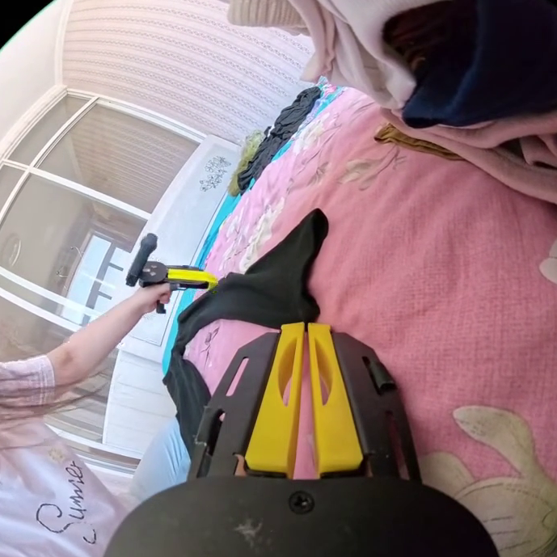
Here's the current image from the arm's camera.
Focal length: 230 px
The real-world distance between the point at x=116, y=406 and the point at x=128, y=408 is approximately 0.1 meters.
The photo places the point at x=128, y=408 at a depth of 1.4 meters.
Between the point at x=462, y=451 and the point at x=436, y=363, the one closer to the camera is the point at x=462, y=451.
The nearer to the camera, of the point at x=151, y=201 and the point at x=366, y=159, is the point at x=366, y=159.
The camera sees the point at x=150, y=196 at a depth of 1.9 meters.
